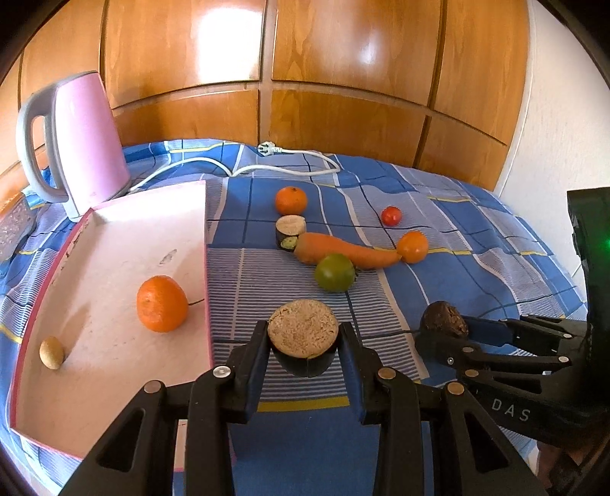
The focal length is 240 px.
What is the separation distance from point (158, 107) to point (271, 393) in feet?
1.788

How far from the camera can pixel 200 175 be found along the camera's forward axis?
1.002ft

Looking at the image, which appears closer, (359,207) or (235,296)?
(235,296)

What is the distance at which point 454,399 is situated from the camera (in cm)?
5.7

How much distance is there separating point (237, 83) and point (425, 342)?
1.679 ft

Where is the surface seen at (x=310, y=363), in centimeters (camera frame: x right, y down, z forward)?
(0.3, 4.5, 10.2)

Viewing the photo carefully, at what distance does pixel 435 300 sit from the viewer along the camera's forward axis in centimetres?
20.1

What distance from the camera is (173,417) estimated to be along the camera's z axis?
0.200 ft

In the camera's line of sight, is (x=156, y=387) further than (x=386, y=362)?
No

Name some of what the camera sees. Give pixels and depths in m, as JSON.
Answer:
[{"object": "blue bedspread", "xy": [457, 237], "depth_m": 0.292}]

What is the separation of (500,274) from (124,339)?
0.406m

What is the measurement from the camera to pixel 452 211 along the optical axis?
1.163ft

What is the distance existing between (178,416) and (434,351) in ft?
0.474

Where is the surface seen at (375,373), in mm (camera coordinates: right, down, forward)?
(27, 39, 77)

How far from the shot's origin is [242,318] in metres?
0.169

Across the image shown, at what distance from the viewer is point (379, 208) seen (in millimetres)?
321

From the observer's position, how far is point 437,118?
425 mm

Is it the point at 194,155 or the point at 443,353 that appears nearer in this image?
the point at 443,353
